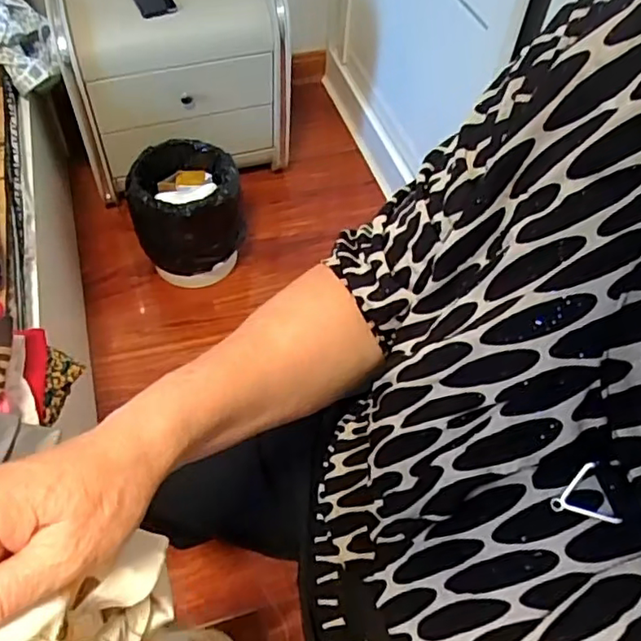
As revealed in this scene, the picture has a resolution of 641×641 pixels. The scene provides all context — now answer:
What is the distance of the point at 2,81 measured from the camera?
1.125 metres

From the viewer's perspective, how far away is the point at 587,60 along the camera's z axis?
24.2 centimetres

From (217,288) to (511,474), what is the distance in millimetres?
1137

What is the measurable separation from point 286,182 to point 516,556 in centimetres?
141.0

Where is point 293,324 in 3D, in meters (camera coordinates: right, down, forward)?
(-0.018, 0.002, 0.379)

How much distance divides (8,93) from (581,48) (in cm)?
118.1

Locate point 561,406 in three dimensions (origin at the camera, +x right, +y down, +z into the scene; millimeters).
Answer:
(99, 35, 262)

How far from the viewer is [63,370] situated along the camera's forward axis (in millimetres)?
757

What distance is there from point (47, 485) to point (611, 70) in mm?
282

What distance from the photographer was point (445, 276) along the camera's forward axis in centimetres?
32.8

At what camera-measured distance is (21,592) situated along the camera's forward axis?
23.8cm

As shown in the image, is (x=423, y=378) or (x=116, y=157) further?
(x=116, y=157)

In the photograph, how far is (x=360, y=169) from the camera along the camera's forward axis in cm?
162.7

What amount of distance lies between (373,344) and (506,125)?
17.4 centimetres

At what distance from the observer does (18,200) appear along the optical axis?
0.968 meters

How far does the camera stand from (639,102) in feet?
0.762

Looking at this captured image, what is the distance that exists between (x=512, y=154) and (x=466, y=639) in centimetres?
22.2

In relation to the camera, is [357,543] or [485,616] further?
[357,543]

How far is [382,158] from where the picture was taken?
5.314 ft

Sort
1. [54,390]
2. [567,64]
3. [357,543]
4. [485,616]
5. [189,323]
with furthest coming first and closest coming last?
1. [189,323]
2. [54,390]
3. [357,543]
4. [485,616]
5. [567,64]

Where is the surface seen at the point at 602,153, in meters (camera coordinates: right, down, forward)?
(0.110, -0.066, 0.244)

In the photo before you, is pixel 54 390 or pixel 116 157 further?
pixel 116 157

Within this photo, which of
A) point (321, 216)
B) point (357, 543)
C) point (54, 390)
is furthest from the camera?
point (321, 216)
